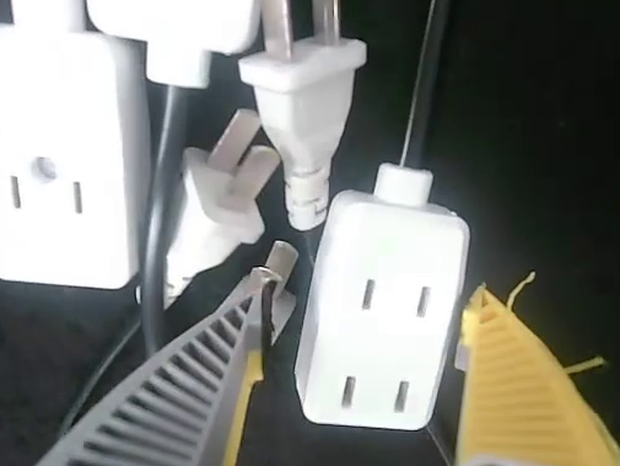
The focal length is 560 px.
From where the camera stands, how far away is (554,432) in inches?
3.32

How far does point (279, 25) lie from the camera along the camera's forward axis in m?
0.09

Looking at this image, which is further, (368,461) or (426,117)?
(368,461)

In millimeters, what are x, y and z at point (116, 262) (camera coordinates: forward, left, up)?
(109, 37, -6)

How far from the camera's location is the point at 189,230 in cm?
10.3

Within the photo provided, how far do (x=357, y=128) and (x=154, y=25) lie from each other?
0.04 meters

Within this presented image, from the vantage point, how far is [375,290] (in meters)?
0.10

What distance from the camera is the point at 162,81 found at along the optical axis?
98mm

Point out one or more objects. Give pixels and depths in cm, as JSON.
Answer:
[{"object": "white outlet socket", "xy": [382, 311], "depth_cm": 10.4}]

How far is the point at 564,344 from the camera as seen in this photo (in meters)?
0.13

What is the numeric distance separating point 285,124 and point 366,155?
0.02 meters

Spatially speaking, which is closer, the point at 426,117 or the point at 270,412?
the point at 426,117

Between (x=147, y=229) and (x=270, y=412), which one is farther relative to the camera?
(x=270, y=412)

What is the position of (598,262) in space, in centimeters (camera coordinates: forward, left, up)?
(12.3, -6.4, -0.7)

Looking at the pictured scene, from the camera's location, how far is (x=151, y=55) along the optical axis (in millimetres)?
95

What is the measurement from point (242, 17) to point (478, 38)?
46 mm

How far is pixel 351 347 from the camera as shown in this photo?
106 millimetres
